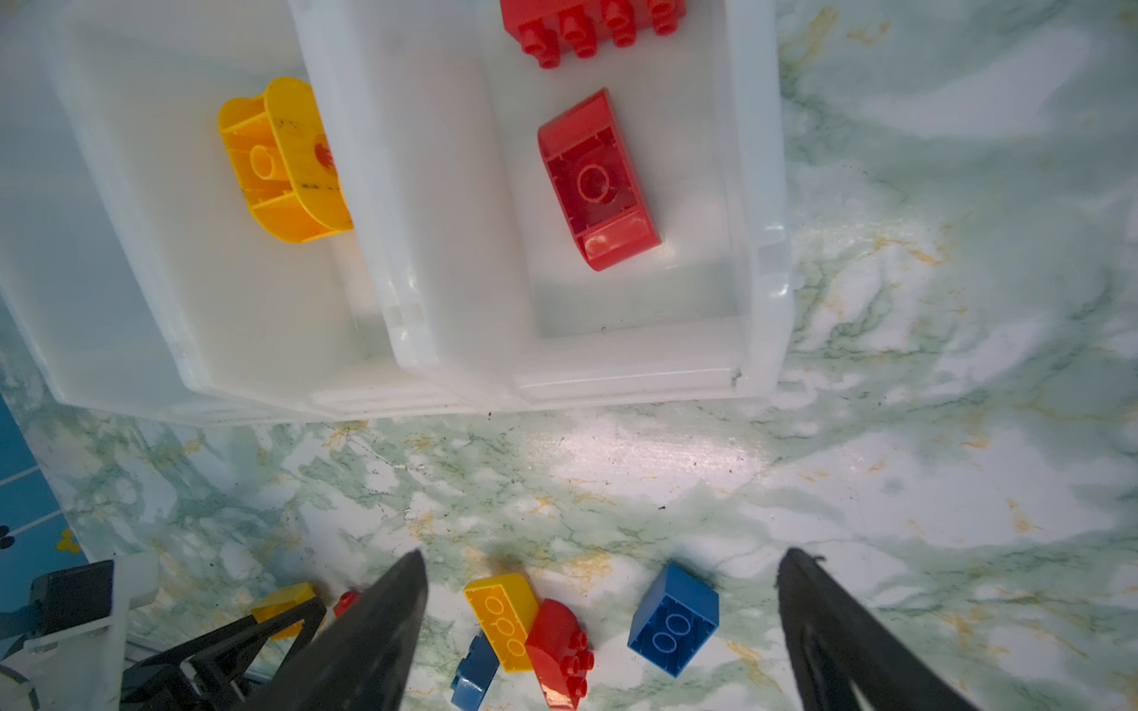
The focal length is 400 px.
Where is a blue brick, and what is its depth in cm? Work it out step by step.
Pixel: (677, 613)
Opposite edges: (649, 660), (700, 582)
Size in the image = sqrt((700 - 649)^2 + (660 - 582)^2) = 93 px
Actual size: about 5.3 cm
Distance from the camera = focal length * actual size / size in the image = 400 * 5.3 / 93 = 22.8 cm
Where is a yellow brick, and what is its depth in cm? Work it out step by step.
Pixel: (504, 601)
Opposite edges: (486, 634), (538, 607)
Size in the image = sqrt((538 - 486)^2 + (634 - 607)^2) = 59 px
Actual size: about 3.9 cm
Distance from the camera = focal length * actual size / size in the image = 400 * 3.9 / 59 = 26.4 cm
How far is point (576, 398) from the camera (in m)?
0.176
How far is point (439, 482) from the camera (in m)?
0.264
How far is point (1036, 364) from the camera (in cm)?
15.8
